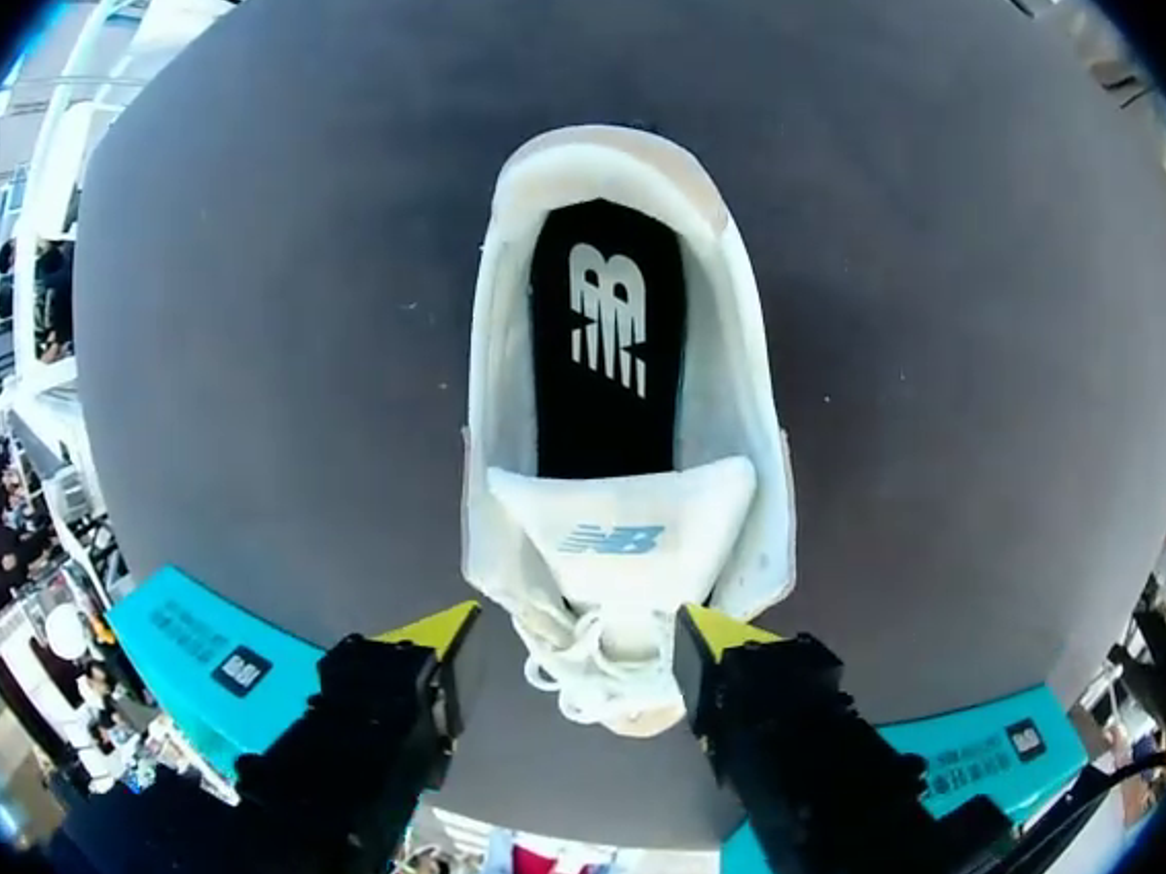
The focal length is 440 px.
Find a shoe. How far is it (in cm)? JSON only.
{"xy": [640, 344], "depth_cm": 16.0}
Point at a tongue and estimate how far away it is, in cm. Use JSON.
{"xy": [640, 550], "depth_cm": 12.1}
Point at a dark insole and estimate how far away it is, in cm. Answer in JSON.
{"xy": [605, 272], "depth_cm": 15.3}
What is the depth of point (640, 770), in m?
0.306
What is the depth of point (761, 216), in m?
0.170
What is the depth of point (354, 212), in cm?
19.9
